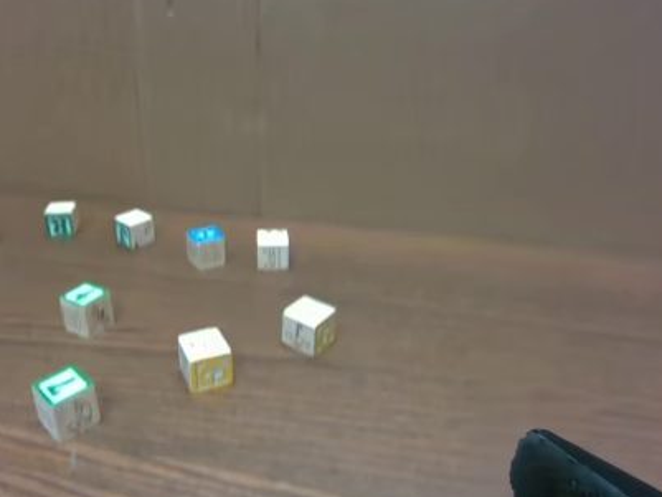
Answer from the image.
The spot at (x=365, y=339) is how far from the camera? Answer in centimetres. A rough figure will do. Around 43 centimetres.
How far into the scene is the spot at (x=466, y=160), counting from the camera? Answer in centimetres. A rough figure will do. Around 58 centimetres.
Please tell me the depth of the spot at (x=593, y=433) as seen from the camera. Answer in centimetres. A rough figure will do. Around 36 centimetres.
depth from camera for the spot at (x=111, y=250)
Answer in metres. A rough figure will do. Around 0.55 metres.
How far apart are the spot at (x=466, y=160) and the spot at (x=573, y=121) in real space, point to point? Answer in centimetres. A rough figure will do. Around 10 centimetres.
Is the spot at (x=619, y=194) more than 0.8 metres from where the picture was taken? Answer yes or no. No.
